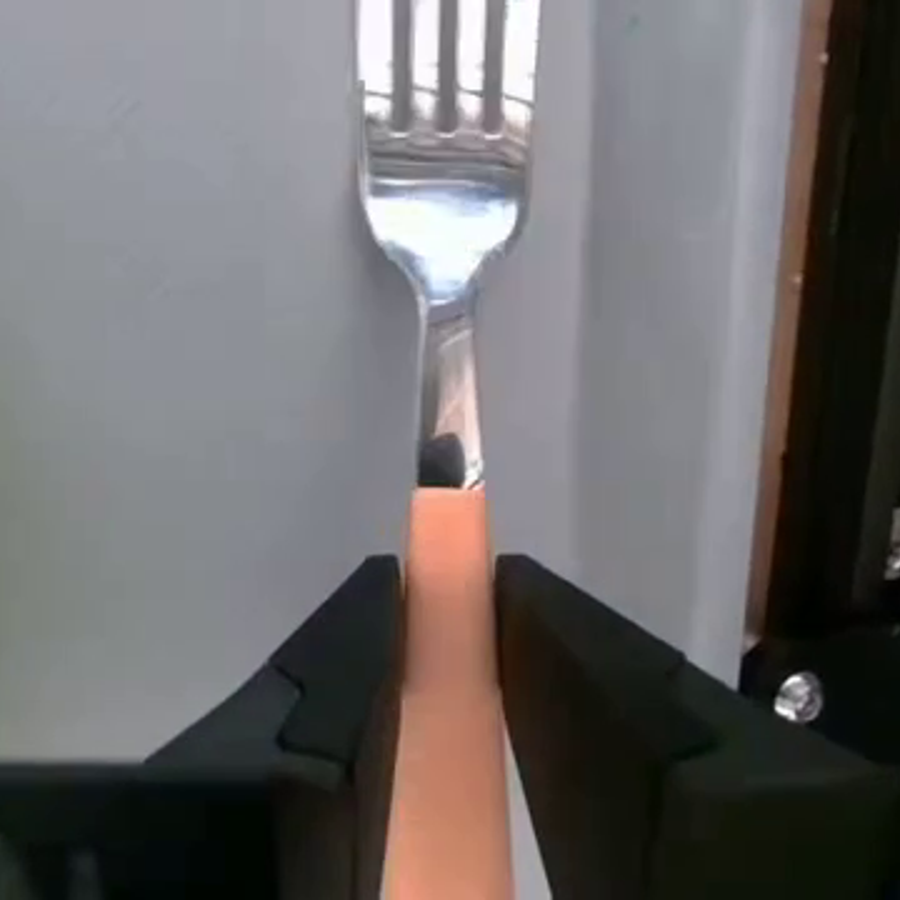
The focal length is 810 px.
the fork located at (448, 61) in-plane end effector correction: Left 0 cm and up 7 cm
